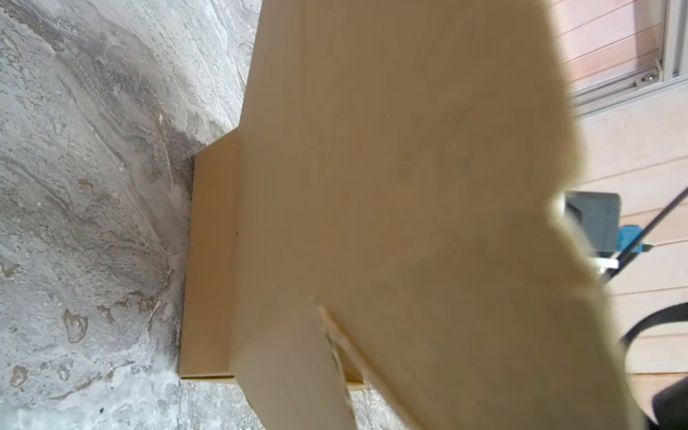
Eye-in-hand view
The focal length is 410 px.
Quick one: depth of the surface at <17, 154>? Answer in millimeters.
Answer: 177 mm
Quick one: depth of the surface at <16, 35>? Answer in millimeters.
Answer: 192 mm
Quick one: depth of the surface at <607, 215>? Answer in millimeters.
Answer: 240 mm
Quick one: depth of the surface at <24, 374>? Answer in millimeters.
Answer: 155 mm
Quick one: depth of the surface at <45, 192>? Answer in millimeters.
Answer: 185 mm
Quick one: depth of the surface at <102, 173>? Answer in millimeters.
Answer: 218 mm
